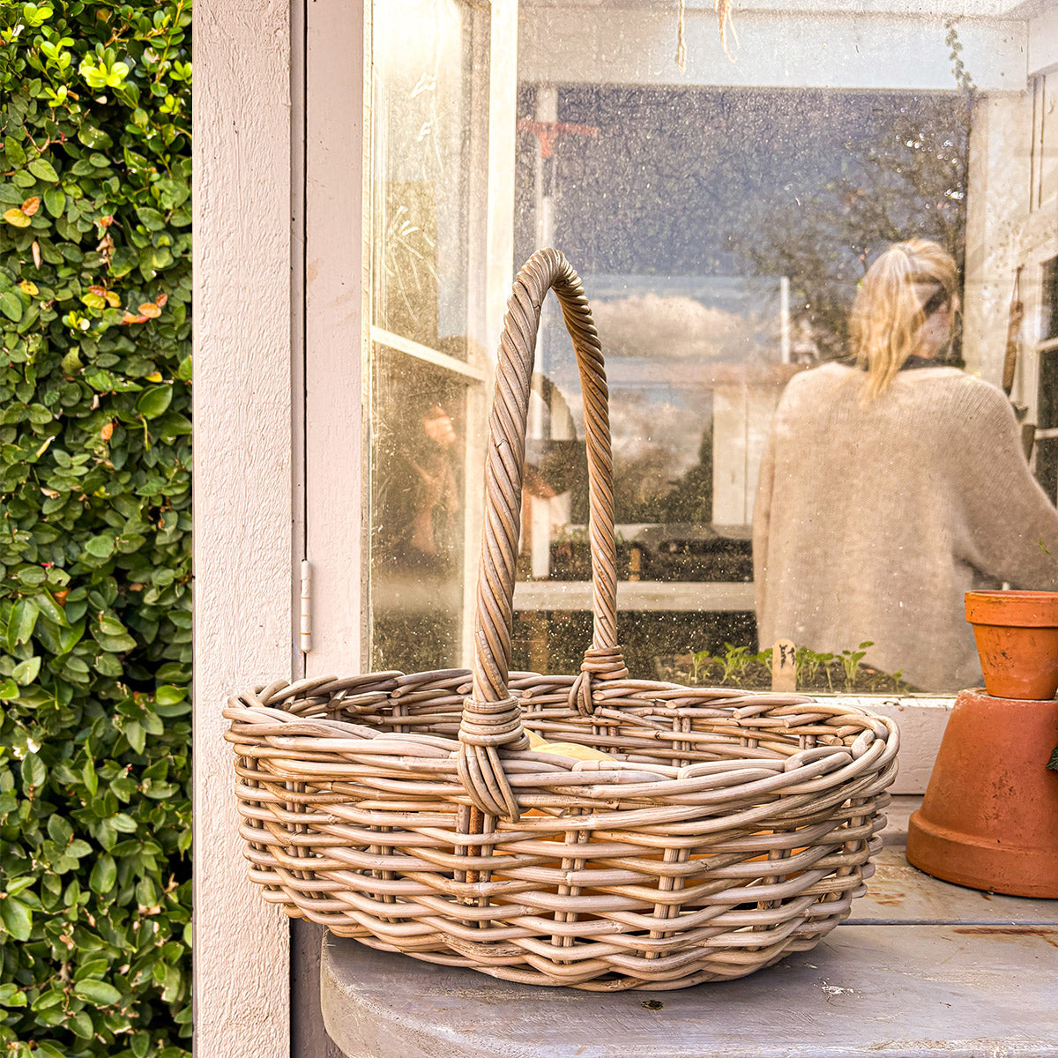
- How broad is the rattan gathering basket located at (536, 821)? Answer in a sentence.
- I'd put it at 443mm.
- The basket handle located at (504, 528) length? Answer in a sentence.
- It's 360mm long.
- Of the two, the rattan gathering basket located at (536, 821) and the metal hinge located at (306, 608), which is closest to the camera? Tell me briefly.
- The rattan gathering basket, by the look of it.
